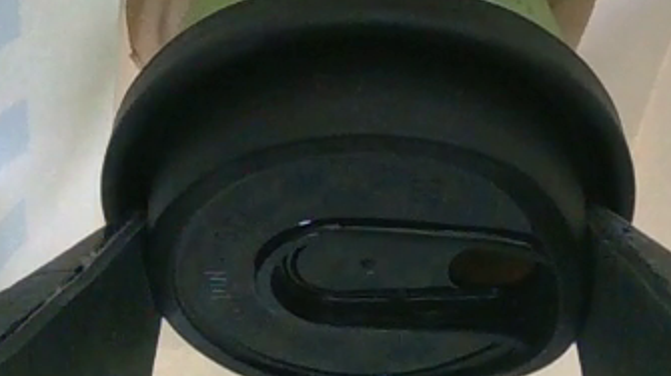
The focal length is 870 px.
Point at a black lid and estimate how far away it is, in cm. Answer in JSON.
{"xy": [365, 159], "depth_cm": 11.9}
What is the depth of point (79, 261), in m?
0.114
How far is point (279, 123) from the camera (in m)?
0.122
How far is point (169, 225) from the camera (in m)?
0.128
